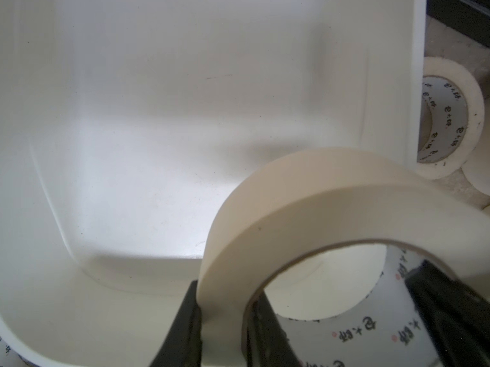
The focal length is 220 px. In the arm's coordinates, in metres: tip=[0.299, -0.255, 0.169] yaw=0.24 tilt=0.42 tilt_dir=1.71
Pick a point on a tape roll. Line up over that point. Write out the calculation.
Tape roll: pixel (452, 101)
Spot straight below the gripper: (226, 293)
Error right in the image ≈ 0.242 m
Error up in the image ≈ 0.111 m
Image right, in the arm's axes = (cos(yaw), sin(yaw)) = (cos(0.24), sin(0.24)) = (0.971, 0.238)
Image up, in the arm's axes = (-sin(yaw), cos(yaw)) = (-0.238, 0.971)
Move = error right * image right + error up * image up = 0.242 * (0.971, 0.238) + 0.111 * (-0.238, 0.971) = (0.209, 0.165) m
Target = tip + move = (0.299, -0.255) + (0.209, 0.165) = (0.508, -0.090) m
Length of the move = sqrt(0.209^2 + 0.165^2) = 0.266 m
Lined up before moving (within 0.02 m)? 0.266 >= 0.02, so no
